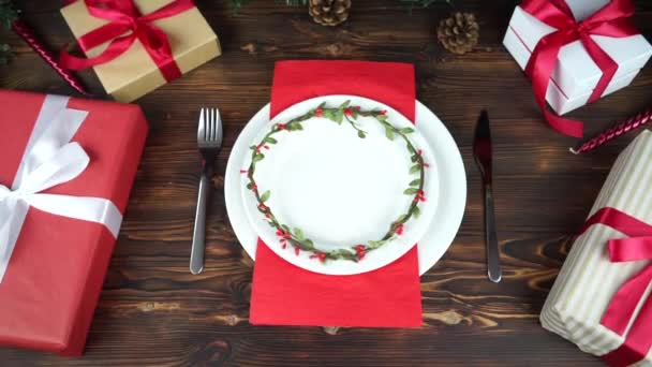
At full length, the silver knife measures close to 21 centimetres.
Physically, the silver fork is about 20 centimetres in length.
Relative to the camera, the silver knife sits at a depth of 80 centimetres.
The true width of the pine cone @ (459, 32) is 5 centimetres.
